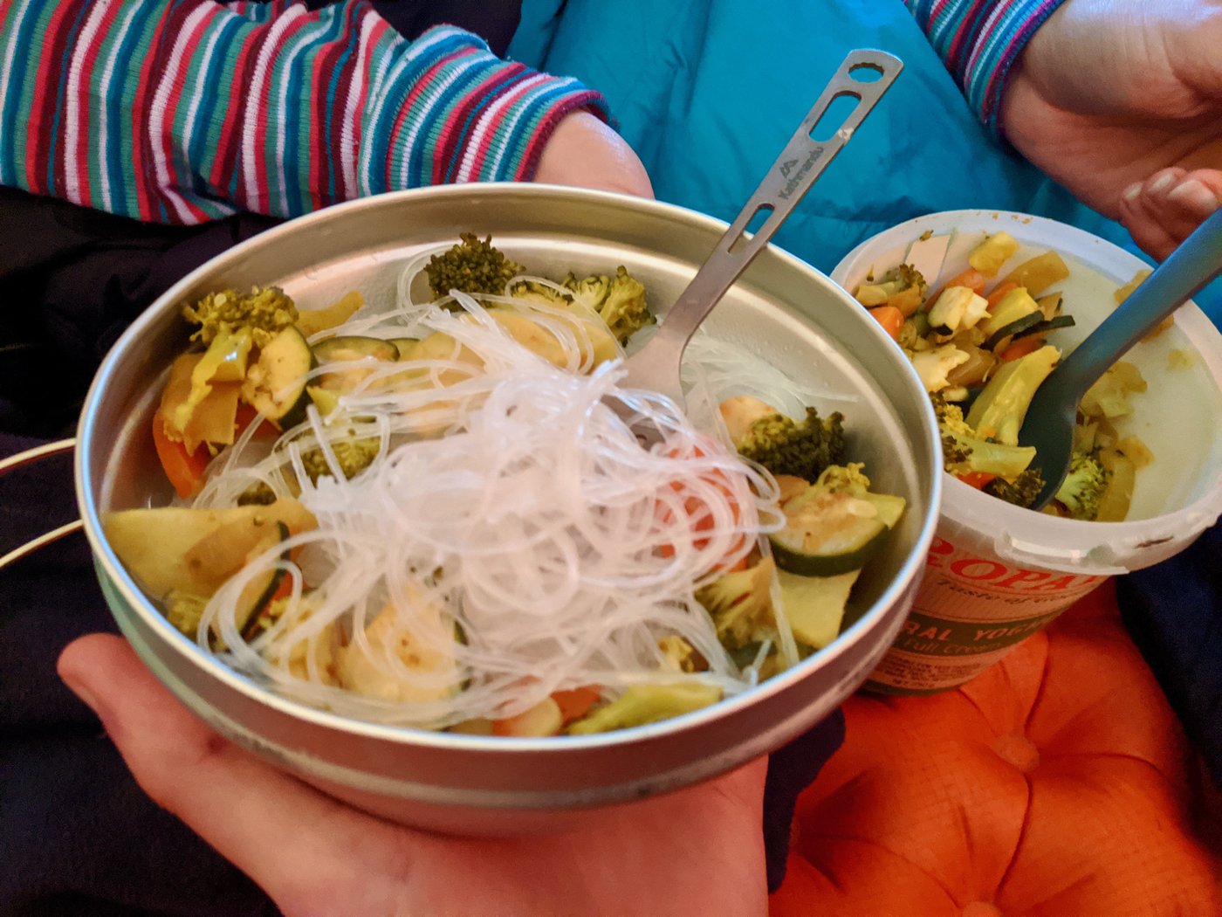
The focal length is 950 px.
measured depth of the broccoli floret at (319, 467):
21.2 cm.
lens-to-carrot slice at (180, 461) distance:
21.0 cm.
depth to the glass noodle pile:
20.0 cm.
